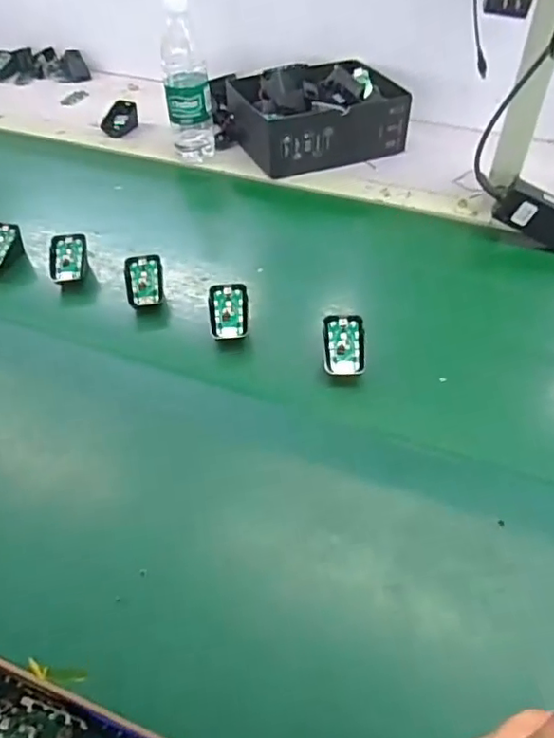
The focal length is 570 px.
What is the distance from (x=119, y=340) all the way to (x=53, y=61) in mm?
821

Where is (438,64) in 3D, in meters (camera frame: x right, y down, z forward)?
(0.258, -0.486, 0.910)

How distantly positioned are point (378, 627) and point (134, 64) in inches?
44.69

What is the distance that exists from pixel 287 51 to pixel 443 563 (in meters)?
0.93

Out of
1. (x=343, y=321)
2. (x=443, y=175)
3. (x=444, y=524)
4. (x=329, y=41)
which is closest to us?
(x=444, y=524)

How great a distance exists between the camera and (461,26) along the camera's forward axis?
848mm

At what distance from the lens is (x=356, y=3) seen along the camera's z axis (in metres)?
0.94

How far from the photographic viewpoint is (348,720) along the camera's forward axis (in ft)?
1.43

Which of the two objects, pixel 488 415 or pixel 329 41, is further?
pixel 329 41

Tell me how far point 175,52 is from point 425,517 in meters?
0.71

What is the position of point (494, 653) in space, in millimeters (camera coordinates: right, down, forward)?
(165, 216, 434)

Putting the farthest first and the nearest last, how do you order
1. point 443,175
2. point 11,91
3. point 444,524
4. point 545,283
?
point 11,91 > point 443,175 > point 545,283 > point 444,524

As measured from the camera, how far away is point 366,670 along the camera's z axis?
1.474 ft

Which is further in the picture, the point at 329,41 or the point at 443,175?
the point at 329,41

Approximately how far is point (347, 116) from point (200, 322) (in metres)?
0.42

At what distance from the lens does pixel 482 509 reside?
19.61 inches

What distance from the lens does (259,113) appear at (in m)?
0.84

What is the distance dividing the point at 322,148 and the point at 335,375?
438 millimetres

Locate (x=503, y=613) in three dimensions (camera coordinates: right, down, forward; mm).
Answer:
(177, 191, 446)

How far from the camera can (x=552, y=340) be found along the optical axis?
0.77m

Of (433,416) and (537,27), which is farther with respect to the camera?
(433,416)

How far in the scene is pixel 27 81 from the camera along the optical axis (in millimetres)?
1175

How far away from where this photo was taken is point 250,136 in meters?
0.91
